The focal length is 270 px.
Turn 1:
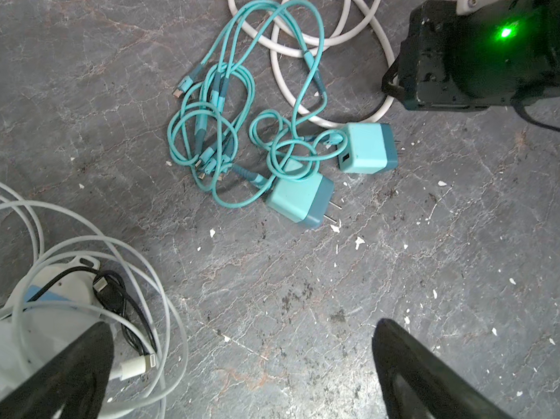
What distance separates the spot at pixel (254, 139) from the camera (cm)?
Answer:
24.6
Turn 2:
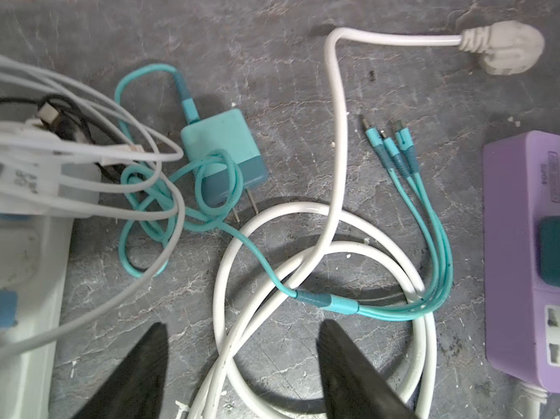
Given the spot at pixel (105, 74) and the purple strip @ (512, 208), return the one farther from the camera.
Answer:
purple strip @ (512, 208)
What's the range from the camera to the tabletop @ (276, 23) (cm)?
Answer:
19.8
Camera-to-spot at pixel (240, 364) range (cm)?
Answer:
17.3
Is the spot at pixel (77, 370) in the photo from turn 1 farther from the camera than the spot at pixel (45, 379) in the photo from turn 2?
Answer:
no
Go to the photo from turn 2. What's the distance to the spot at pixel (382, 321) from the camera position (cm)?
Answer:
20.3
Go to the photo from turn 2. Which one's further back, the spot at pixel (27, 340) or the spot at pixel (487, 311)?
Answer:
spot at pixel (487, 311)
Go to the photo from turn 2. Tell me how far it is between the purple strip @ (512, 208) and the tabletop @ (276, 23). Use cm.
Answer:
21.6
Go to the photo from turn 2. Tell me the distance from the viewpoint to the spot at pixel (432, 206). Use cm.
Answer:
22.2
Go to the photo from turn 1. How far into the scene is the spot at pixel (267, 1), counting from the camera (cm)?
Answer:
24.2
